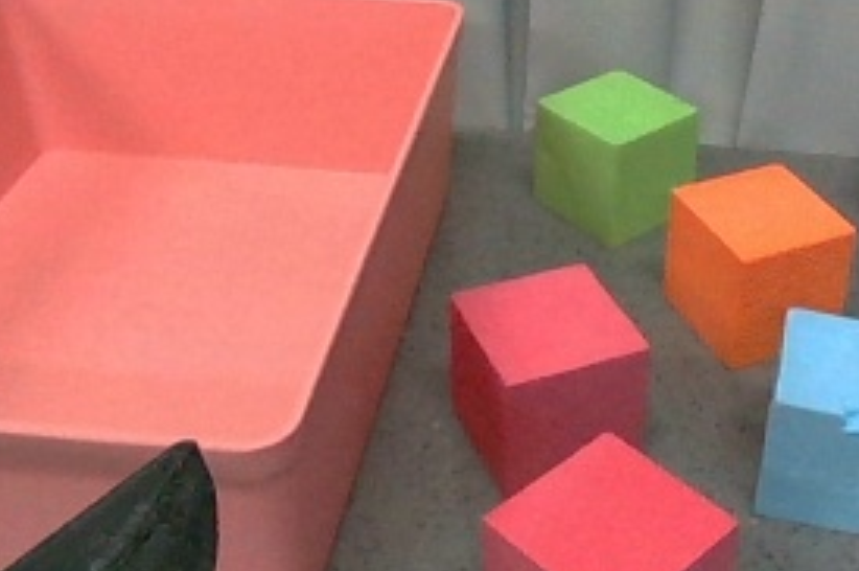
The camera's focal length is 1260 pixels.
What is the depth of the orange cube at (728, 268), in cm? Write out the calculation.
Physical span ~ 8.2 cm
Opposite edges: (676, 304), (825, 205)
Span in pixels = sqrt((825 - 676)**2 + (304 - 205)**2) = 179 px
Depth = focal length * physical span / span in pixels = 1260 * 8.2 / 179 = 57.7 cm
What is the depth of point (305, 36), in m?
0.637
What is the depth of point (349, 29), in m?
0.633
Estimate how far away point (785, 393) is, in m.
0.457
